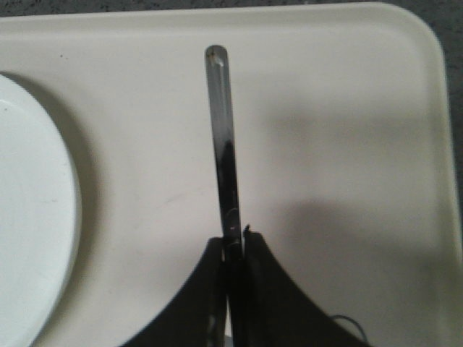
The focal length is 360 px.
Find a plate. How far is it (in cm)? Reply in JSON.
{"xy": [39, 191], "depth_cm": 20.4}
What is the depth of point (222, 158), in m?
0.092
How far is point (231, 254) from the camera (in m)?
0.101
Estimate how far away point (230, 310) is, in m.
0.102
